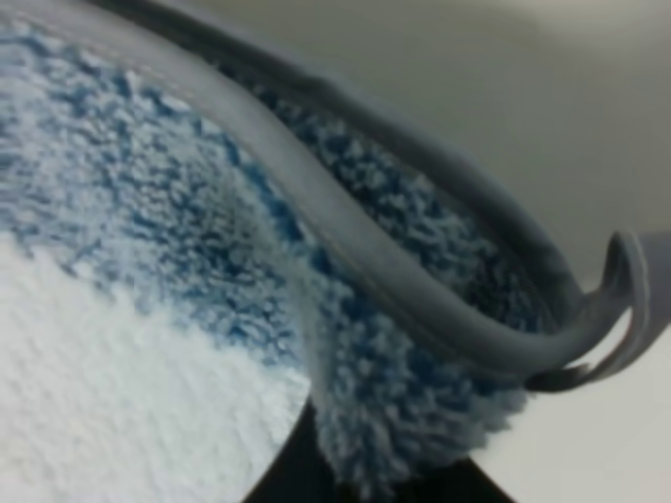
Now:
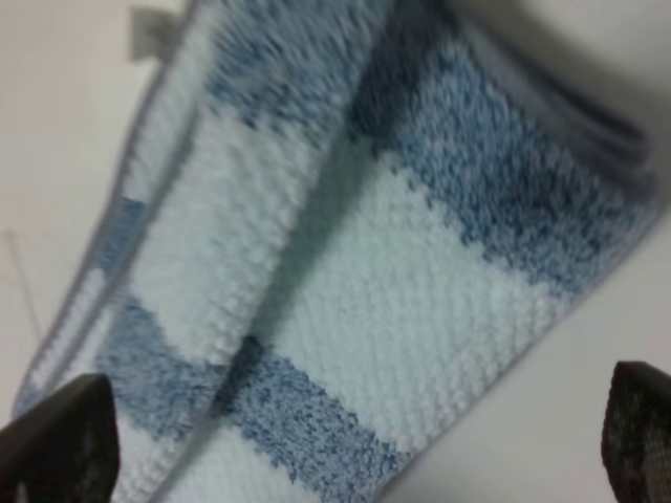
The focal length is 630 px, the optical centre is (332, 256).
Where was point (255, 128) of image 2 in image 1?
out of view
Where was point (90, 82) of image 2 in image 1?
out of view
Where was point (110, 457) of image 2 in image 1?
on the gripper
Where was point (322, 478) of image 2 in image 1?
out of view
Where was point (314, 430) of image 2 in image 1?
out of view
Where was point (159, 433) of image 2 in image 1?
out of view
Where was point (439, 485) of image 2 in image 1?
out of view
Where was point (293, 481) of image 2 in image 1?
out of view
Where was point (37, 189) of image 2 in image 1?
out of view
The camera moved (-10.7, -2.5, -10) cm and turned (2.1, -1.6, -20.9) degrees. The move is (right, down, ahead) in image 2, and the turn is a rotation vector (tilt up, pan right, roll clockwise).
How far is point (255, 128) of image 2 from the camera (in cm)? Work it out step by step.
Same point in image 1: out of view, so can't triangulate
Estimated depth ≈ 17.3 cm
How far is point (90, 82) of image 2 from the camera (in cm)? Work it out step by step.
Same point in image 1: out of view, so can't triangulate
Estimated depth ≈ 26.3 cm
